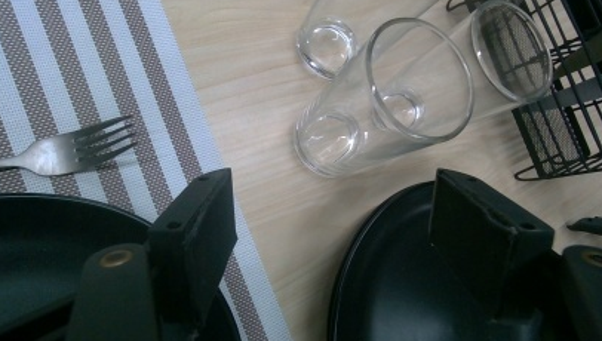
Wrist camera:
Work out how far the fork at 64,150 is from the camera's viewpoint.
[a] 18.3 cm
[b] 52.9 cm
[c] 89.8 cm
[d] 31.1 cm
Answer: a
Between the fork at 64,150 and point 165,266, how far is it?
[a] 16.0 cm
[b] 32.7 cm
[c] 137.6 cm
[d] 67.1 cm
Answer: a
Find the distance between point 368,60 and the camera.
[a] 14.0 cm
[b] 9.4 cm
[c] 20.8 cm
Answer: a
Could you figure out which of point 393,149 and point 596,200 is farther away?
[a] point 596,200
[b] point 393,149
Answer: a
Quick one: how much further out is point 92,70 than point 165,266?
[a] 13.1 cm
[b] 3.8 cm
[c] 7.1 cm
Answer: a
